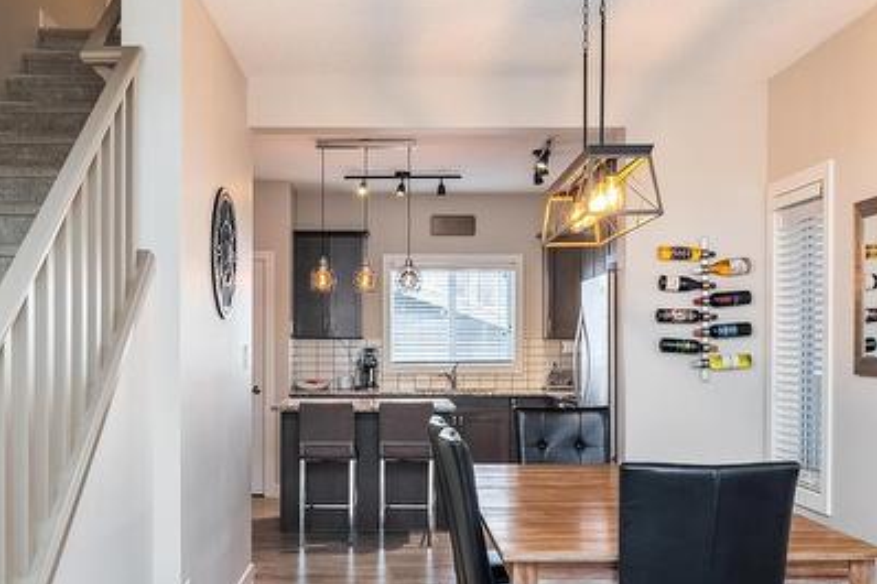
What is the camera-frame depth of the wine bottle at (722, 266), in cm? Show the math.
Edge pixels: (699, 269), (752, 266)
Actual size across the line of sight ≈ 29.0 cm
Size in pixels = √((752 − 699)² + (269 − 266)²) = 53 px
Focal length ≈ 910 px
Depth = focal length × actual size ÷ size in pixels = 910 × 29.0 ÷ 53 = 497.9 cm
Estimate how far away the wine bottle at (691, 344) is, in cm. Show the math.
Edge pixels: (658, 345), (717, 347)
Actual size across the line of sight ≈ 32.3 cm
Size in pixels = √((717 − 658)² + (347 − 345)²) = 59 px
Depth = focal length × actual size ÷ size in pixels = 910 × 32.3 ÷ 59 = 498.2 cm
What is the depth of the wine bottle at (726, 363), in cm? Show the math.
Edge pixels: (694, 363), (753, 362)
Actual size across the line of sight ≈ 32.0 cm
Size in pixels = √((753 − 694)² + (363 − 362)²) = 59 px
Depth = focal length × actual size ÷ size in pixels = 910 × 32.0 ÷ 59 = 493.6 cm
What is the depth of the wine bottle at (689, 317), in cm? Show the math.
Edge pixels: (654, 316), (717, 316)
Actual size across the line of sight ≈ 34.6 cm
Size in pixels = 717 − 654 = 63 px
Depth = focal length × actual size ÷ size in pixels = 910 × 34.6 ÷ 63 = 499.8 cm
